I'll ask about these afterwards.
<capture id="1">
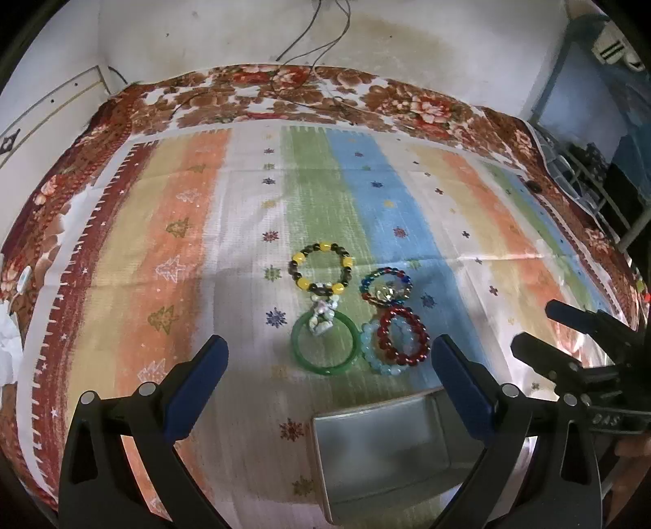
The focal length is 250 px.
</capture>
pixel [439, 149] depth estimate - 0.61 metres.
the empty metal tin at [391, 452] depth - 0.19 metres.
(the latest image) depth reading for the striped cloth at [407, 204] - 0.41 metres.
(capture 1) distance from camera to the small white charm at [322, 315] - 0.27 metres.
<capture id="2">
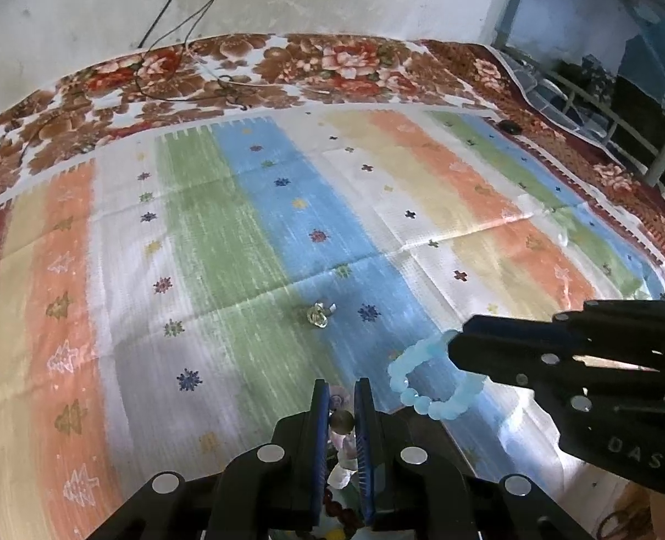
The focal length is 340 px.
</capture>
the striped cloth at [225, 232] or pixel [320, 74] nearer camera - The striped cloth at [225, 232].
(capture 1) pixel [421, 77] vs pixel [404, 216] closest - Pixel [404, 216].
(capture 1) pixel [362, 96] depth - 0.71 metres.
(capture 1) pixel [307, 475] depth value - 0.17 metres.
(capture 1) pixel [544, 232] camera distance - 0.50 metres.
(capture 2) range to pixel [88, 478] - 0.19 metres.
